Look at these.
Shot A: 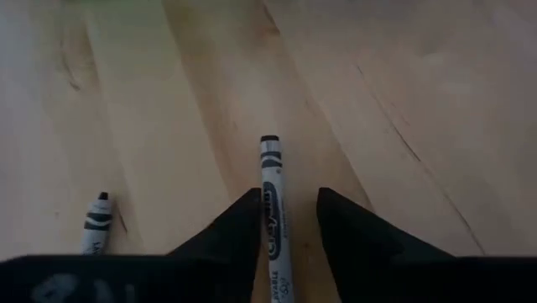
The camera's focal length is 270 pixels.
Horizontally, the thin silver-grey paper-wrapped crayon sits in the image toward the left.
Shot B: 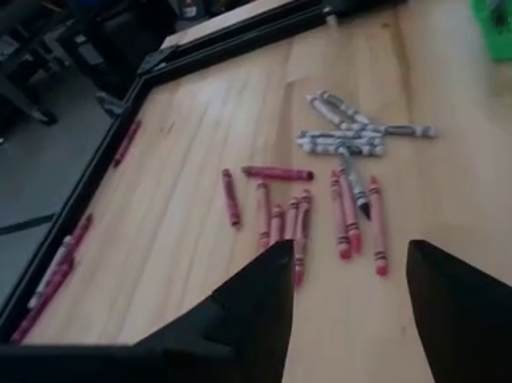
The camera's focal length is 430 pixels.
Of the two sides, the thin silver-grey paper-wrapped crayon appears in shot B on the right.
